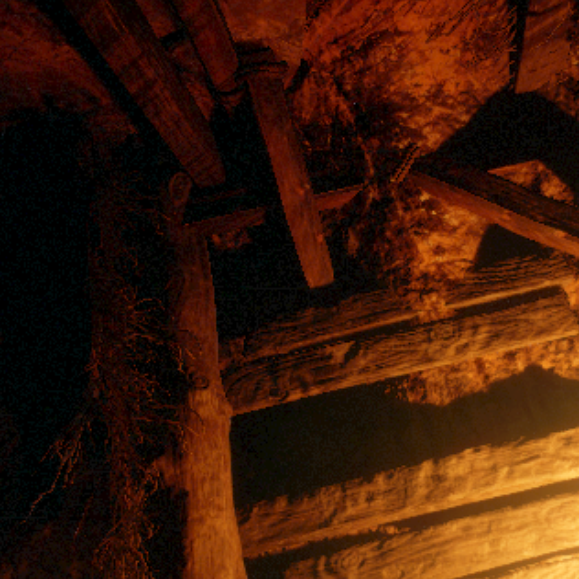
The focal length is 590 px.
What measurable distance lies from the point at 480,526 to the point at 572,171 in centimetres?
196

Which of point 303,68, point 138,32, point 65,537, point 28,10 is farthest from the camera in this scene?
point 65,537

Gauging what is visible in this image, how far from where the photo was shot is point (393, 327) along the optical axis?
10.7 feet

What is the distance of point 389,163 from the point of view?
10.3 ft

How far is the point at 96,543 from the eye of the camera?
350 centimetres

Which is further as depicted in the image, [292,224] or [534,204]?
[292,224]

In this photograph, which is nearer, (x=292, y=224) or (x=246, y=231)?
(x=292, y=224)

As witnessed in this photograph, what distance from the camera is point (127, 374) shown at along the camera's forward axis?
2755 millimetres

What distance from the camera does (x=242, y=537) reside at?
119 inches

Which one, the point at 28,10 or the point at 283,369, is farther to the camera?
the point at 283,369

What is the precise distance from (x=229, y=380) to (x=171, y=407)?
2.23ft

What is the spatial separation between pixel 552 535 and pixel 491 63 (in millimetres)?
2473

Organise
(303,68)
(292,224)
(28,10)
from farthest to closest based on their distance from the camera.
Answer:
(292,224) > (303,68) > (28,10)

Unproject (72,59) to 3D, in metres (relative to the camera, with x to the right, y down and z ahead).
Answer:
(-0.99, -1.10, 3.04)

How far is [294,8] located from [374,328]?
167cm

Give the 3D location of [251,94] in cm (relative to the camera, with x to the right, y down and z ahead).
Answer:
(-16, -97, 297)

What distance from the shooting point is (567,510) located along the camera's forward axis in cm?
267

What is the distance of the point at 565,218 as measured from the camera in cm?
276

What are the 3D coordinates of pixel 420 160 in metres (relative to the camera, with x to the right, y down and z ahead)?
(0.72, -0.70, 3.07)

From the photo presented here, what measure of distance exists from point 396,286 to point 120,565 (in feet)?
6.02

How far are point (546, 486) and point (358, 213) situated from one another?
1839 millimetres

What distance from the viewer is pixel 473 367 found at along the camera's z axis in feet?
10.3

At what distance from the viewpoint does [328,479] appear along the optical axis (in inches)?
132
